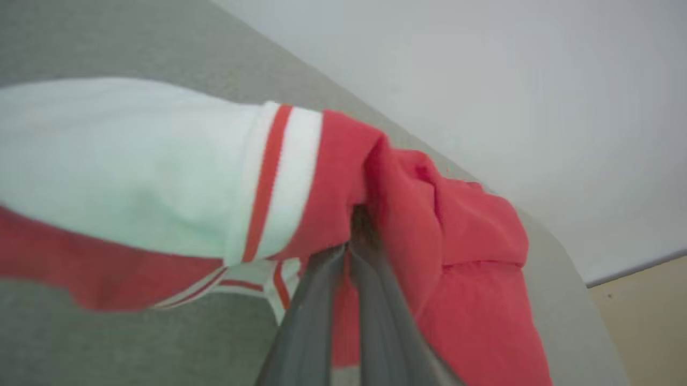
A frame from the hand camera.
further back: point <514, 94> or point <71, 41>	point <514, 94>
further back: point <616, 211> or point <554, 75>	point <616, 211>
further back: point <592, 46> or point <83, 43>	point <592, 46>
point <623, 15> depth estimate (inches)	14
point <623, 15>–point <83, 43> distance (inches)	25
